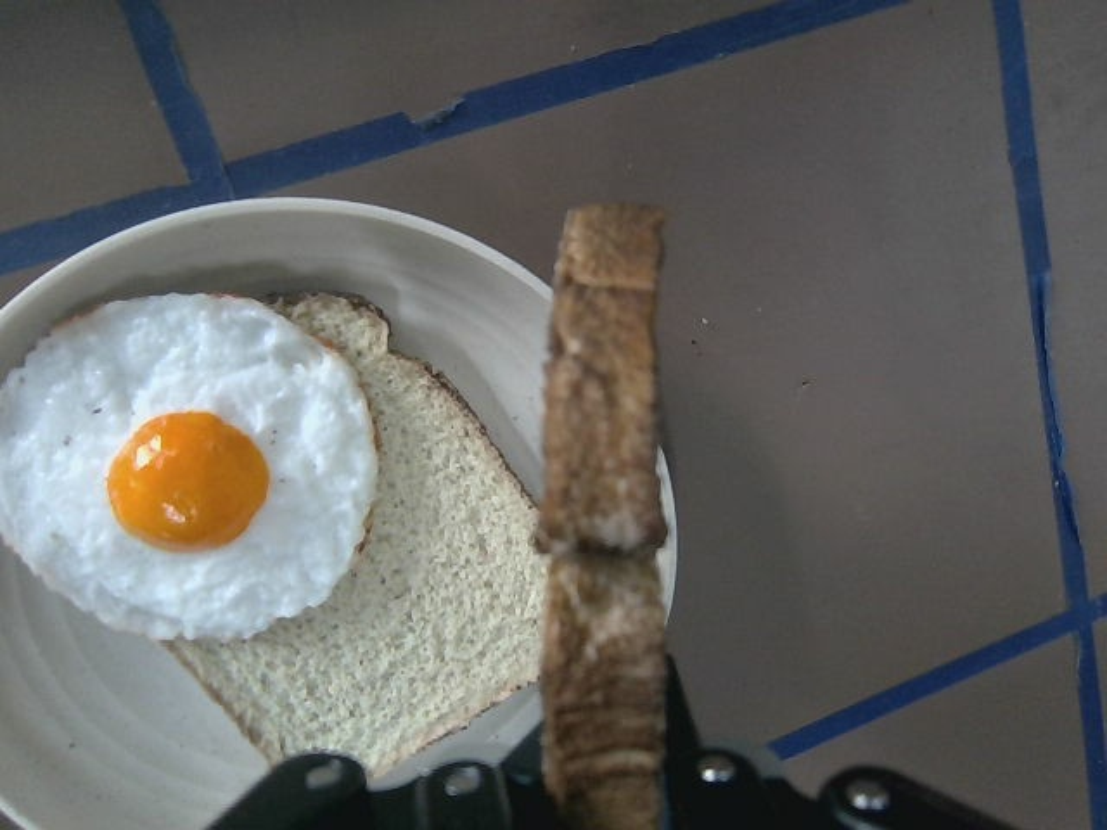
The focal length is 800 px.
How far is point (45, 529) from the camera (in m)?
0.194
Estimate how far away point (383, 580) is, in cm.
22.3
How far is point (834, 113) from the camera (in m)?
0.245
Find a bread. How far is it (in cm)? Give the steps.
Location: (604, 521)
Edges: (540, 517), (663, 517)
Size in the image = 663 − 540 = 123 px
Physical size ≈ 1.7 cm
Depth = focal length × physical size ÷ size in the image = 800 × 1.7 ÷ 123 = 11.1 cm
